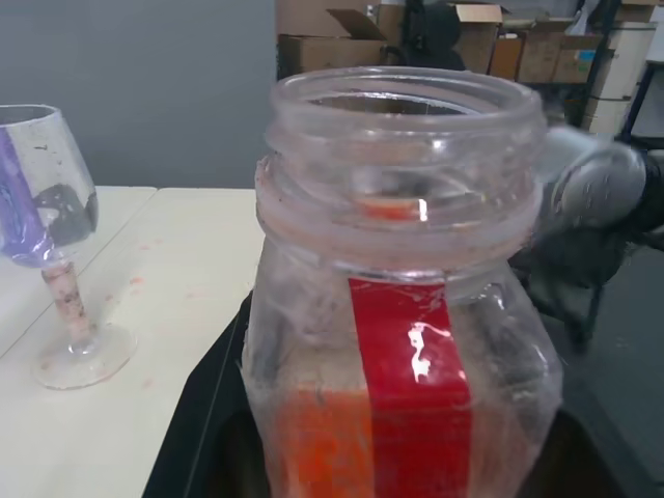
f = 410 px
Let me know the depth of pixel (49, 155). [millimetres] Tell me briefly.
Pixel (49, 155) lies at roughly 223 millimetres from the camera.
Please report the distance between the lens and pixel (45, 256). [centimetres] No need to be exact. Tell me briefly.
The distance between the lens and pixel (45, 256) is 24 centimetres.
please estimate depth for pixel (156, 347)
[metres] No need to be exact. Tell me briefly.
In camera coordinates, pixel (156, 347) has a depth of 0.32 metres.
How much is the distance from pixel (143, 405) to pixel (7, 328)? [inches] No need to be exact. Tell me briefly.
The vector from pixel (143, 405) to pixel (7, 328) has a length of 6 inches.
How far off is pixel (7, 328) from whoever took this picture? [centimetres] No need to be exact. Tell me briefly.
The camera is separated from pixel (7, 328) by 33 centimetres.
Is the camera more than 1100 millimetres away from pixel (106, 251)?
no
